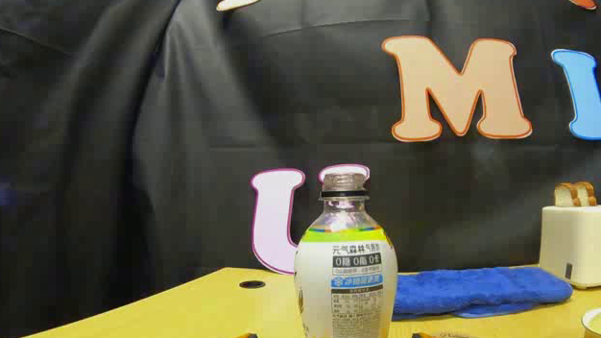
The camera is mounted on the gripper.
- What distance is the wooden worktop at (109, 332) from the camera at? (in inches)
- 10.8 in
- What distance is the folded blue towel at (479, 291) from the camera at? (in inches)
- 12.7 in
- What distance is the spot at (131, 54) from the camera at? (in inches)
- 27.5 in
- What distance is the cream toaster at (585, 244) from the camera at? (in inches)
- 11.9 in
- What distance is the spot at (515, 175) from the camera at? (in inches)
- 21.9 in
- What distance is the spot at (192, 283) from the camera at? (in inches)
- 21.8 in
